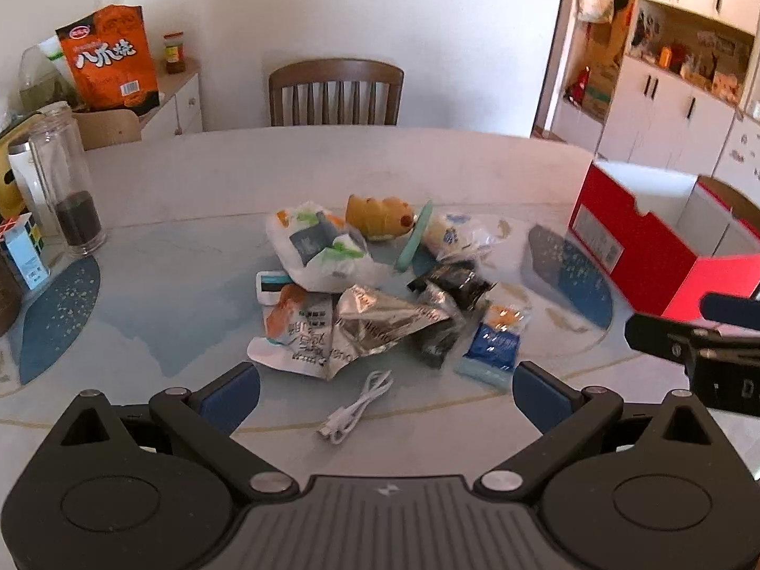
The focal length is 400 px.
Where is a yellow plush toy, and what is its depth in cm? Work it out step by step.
Position in the image: (386, 218)
Endpoints: (378, 240), (380, 200)
Span in the image = √((380 - 378)² + (240 - 200)²) = 40 px
True span ≈ 4.4 cm
Distance = focal length × true span / span in the image = 400 × 4.4 / 40 = 44.0 cm
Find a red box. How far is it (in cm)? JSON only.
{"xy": [667, 242], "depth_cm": 34.8}
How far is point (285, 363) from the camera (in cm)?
29.5
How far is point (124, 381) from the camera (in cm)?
27.3
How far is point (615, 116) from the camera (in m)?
2.326
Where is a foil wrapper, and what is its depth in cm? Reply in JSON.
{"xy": [371, 321], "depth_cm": 29.6}
